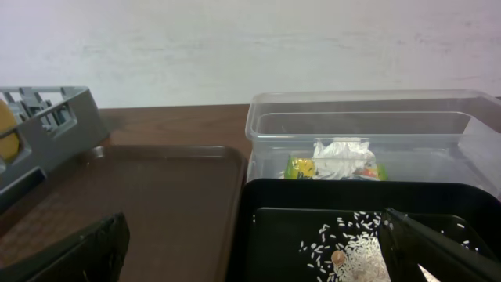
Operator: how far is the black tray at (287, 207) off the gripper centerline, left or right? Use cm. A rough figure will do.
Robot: right by 5 cm
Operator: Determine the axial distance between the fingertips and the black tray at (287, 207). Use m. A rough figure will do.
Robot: 0.19 m
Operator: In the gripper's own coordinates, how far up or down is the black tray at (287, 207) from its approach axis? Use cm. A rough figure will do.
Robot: down by 14 cm
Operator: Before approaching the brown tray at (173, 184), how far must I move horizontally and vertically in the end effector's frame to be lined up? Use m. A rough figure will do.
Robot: left by 0.11 m / down by 0.14 m
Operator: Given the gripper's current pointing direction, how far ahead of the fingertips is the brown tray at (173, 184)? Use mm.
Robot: 241 mm
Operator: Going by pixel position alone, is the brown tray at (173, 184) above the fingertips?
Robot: yes
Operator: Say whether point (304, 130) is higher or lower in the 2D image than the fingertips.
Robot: higher
